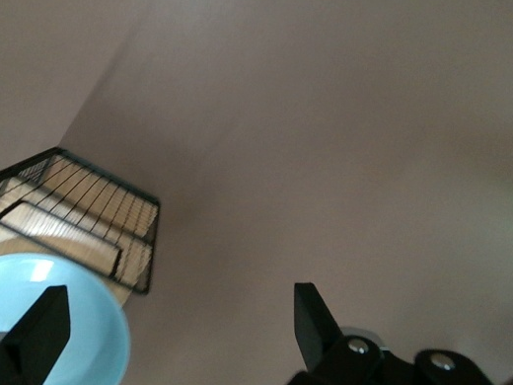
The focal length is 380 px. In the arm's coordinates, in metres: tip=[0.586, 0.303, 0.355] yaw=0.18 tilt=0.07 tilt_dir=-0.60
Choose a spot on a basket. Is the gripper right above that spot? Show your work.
Basket: pixel (53, 203)
Spot straight below the gripper: (183, 151)
Gap right in the picture ≈ -0.126 m
Gap up in the picture ≈ -0.024 m
Picture right, in the arm's axes = (cos(yaw), sin(yaw)) = (cos(0.18), sin(0.18)) = (0.984, 0.179)
Picture up, in the arm's axes = (-sin(yaw), cos(yaw)) = (-0.179, 0.984)
Move = gap right · picture right + gap up · picture up = -0.126 · (0.984, 0.179) + (-0.024) · (-0.179, 0.984) = (-0.120, -0.046) m
Goal = tip + move = (0.586, 0.303) + (-0.120, -0.046) = (0.466, 0.257) m
Length of the move = √((-0.120)² + (-0.046)²) = 0.129 m
Lined up (within 0.02 m)? 0.129 ≥ 0.02, so no
